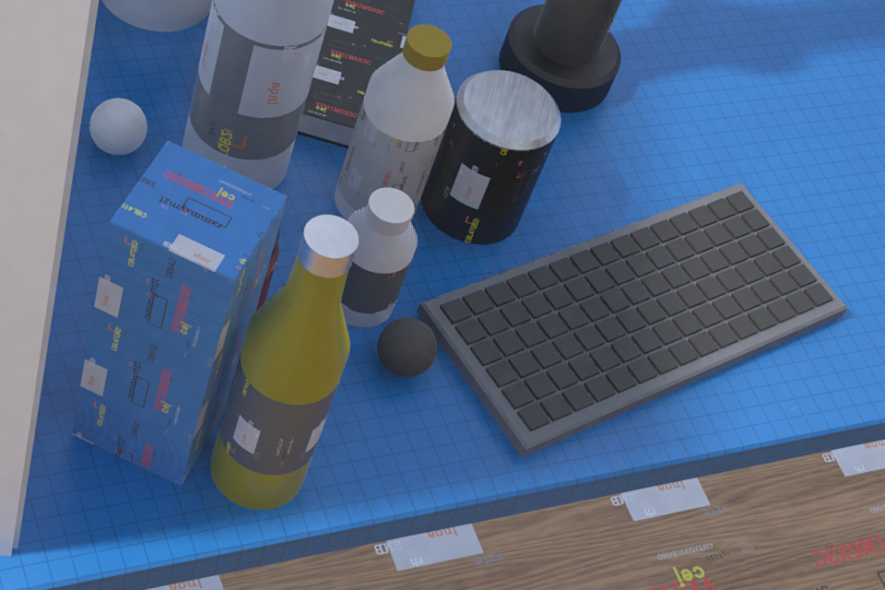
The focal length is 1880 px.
Question: distance the can at (490,157) and the box at (174,310)
Answer: 1.0 feet.

Question: distance the ball at (407,348) and the bottle at (287,374)
Answer: 0.6 feet.

Question: distance the spot at (240,266) and the spot at (187,29)
Answer: 1.5 feet.

